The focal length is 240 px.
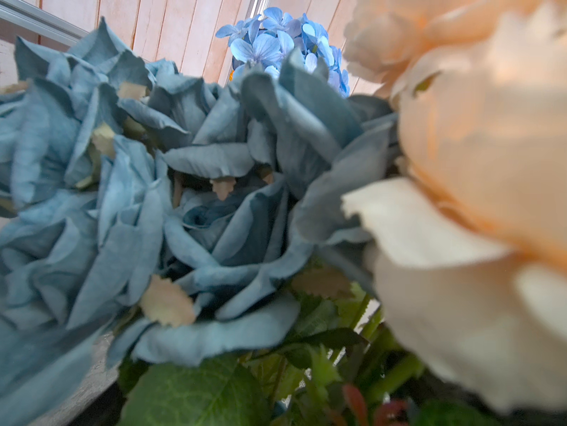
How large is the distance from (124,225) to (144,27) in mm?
588

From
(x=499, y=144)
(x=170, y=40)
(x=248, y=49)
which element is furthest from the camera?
(x=170, y=40)

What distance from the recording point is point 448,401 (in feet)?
0.211

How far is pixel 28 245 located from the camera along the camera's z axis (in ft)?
0.217

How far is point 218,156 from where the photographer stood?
0.270ft

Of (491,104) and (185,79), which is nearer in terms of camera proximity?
(491,104)

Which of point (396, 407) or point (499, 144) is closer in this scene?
point (499, 144)

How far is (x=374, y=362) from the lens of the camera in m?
0.080

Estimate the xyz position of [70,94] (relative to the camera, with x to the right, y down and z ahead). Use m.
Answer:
(-0.071, -0.036, 0.077)

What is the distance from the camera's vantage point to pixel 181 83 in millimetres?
91

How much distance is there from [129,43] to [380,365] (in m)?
0.627

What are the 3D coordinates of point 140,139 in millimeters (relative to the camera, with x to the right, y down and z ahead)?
(-54, -26, 88)

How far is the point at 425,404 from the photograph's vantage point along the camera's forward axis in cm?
6.8

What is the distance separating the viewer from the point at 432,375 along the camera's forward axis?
71 mm

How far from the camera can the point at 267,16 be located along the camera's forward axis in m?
0.252

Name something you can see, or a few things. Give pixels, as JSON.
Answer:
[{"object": "dusty blue roses", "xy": [198, 221]}]

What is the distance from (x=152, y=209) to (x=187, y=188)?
16 millimetres

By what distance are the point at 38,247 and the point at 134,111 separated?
5.1 centimetres
